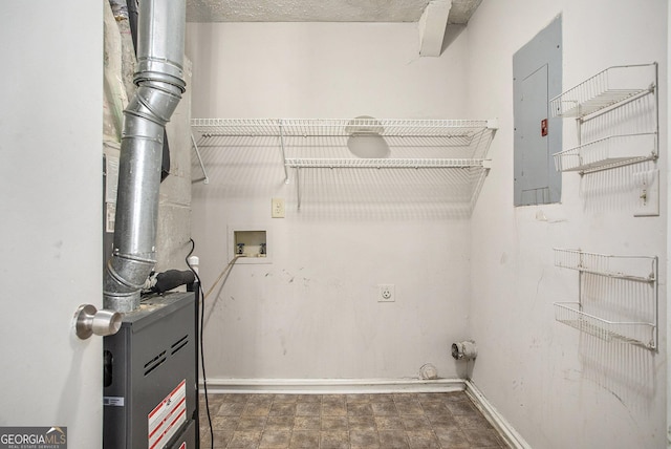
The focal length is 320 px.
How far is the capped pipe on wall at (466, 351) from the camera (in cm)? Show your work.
Edge pixels: (451, 350), (477, 350)
Actual size ≈ 16.9 cm
Apparent size = 477 − 451 = 26 px
Distance from the camera = focal length × actual size ÷ apparent size = 320 × 16.9 ÷ 26 = 208.0 cm
